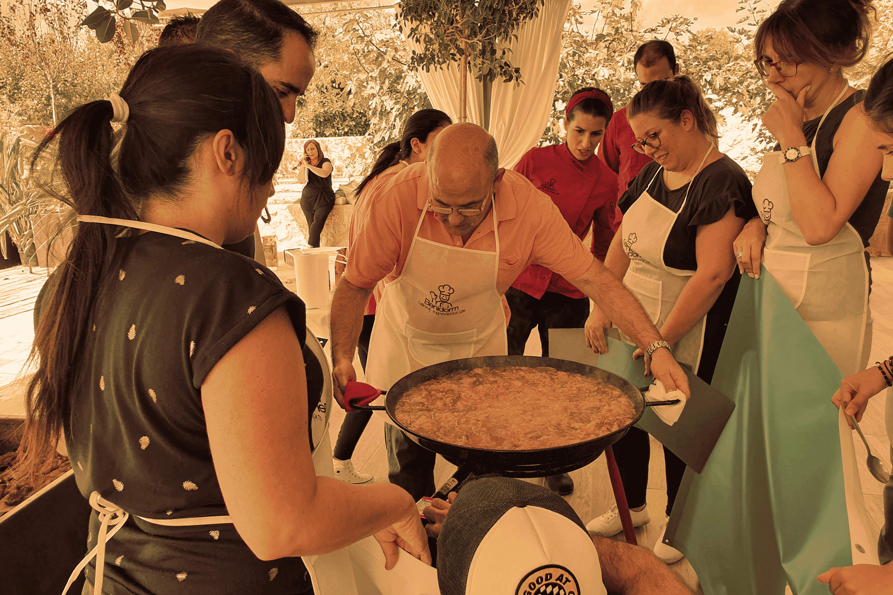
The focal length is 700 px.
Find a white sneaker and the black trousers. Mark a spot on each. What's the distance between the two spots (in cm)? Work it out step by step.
White sneaker: at (614, 523), depth ≈ 237.8 cm
Black trousers: at (355, 417), depth ≈ 267.3 cm
Offset in the image plane ≈ 97.0 cm
Depth offset = 267.3 − 237.8 = 29.5 cm
Total distance = √(offset in the image plane² + depth offset²) = √(97.0² + 29.5²) = 101.4 cm
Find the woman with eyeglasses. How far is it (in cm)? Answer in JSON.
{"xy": [675, 258], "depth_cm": 208.5}
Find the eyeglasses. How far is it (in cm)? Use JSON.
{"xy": [459, 210], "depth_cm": 181.3}
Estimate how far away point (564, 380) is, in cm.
184.1
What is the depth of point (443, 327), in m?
2.098
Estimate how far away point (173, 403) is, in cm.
100.4
